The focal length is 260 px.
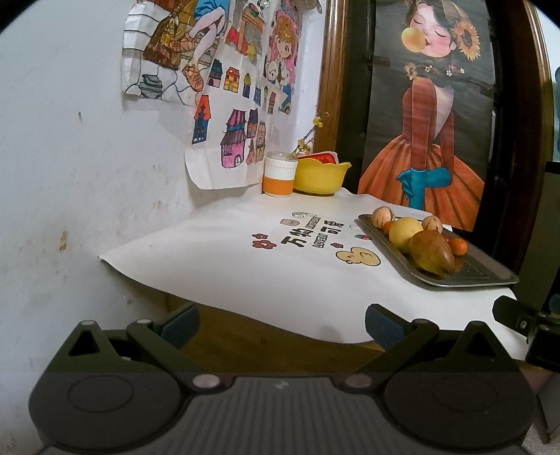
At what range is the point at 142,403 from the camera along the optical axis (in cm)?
4.5

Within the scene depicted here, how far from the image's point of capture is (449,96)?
813 mm

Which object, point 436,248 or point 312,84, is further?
point 312,84

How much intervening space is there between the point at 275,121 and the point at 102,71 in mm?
533

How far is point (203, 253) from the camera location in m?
0.280

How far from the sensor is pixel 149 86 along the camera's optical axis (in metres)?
0.238

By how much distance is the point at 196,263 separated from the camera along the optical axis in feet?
0.844

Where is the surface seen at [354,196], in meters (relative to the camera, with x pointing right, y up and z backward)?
(0.227, 0.147, -0.789)

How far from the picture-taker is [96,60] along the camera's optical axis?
0.504 feet

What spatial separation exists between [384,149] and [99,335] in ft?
3.647

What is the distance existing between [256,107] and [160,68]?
269 mm

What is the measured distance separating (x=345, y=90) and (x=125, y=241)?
0.996 meters

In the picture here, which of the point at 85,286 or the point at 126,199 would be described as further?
the point at 126,199

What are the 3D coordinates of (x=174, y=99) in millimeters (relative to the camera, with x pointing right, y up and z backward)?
(-144, 192, -286)

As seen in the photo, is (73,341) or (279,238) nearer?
(73,341)

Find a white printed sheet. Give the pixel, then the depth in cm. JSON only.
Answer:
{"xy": [217, 259], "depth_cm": 27.4}

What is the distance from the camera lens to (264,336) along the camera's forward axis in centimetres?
19.0

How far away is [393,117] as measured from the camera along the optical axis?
3.012ft
